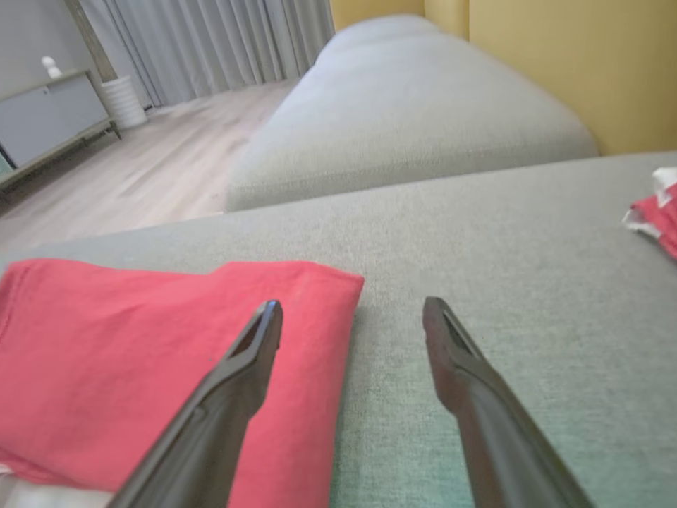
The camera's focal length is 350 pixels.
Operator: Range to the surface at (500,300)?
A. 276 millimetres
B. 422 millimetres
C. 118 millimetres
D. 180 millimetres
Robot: D.
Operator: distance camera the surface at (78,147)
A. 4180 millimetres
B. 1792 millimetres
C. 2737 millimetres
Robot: C.
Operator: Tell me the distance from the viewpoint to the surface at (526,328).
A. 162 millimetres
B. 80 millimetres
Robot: A.
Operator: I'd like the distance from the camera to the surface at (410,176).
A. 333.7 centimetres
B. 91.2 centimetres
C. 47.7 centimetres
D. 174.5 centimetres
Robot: C.
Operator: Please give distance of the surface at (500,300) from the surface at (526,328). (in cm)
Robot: 2.1 centimetres
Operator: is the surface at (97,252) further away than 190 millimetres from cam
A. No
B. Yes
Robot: B.
